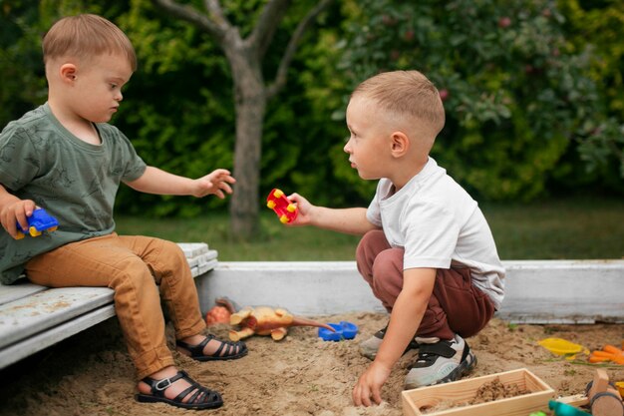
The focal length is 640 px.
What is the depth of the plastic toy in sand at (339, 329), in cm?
240.4
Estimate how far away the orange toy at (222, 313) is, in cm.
258.6
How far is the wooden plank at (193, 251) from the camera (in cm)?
259.4
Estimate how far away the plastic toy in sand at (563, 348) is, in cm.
232.6
